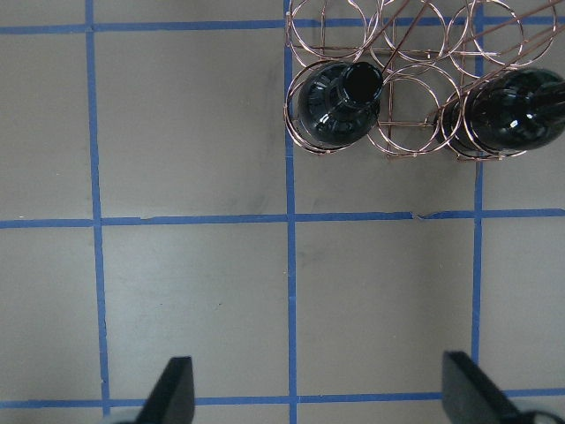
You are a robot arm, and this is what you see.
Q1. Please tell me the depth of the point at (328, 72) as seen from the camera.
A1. 13.3 inches

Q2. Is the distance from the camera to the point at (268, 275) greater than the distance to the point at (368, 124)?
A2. yes

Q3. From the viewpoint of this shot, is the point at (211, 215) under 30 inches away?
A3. yes

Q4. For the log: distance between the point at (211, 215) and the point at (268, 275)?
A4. 4.1 inches

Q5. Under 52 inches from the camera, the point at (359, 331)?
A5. yes

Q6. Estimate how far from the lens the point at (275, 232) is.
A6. 20.4 inches

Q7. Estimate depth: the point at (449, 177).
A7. 20.2 inches

